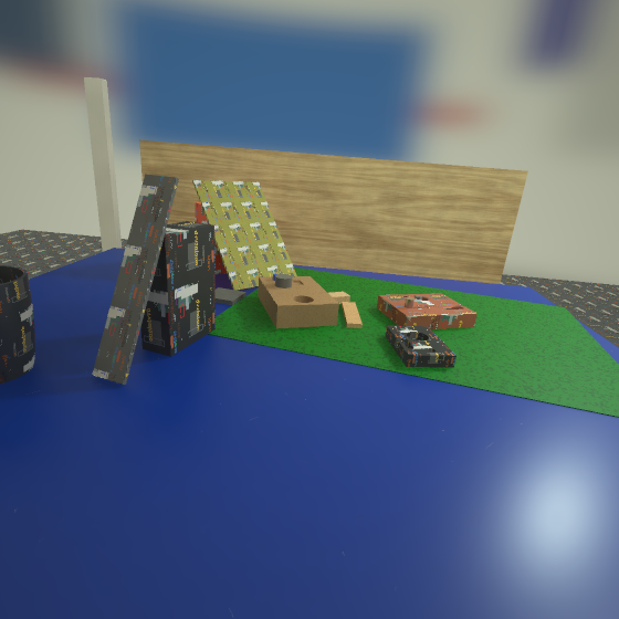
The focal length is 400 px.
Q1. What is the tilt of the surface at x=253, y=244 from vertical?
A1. about 39°

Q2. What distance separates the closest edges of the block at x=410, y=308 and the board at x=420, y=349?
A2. about 1 inch

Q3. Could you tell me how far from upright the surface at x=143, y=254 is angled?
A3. about 26°

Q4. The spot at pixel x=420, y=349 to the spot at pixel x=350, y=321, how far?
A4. about 6 inches

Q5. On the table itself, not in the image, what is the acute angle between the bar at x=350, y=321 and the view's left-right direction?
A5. about 90°

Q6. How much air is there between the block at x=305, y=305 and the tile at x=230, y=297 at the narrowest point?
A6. about 1 inch

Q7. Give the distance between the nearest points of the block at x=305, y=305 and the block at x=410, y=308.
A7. about 4 inches

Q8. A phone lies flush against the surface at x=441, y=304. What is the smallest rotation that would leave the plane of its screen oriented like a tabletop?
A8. about 1°

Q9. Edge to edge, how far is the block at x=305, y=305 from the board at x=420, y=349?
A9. about 3 inches

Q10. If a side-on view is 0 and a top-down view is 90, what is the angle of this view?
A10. about 21°

